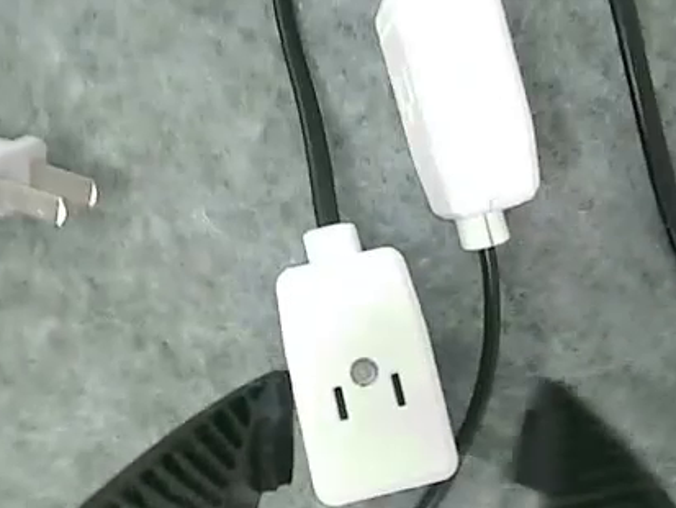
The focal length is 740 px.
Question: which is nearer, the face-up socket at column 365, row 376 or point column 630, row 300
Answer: The face-up socket at column 365, row 376.

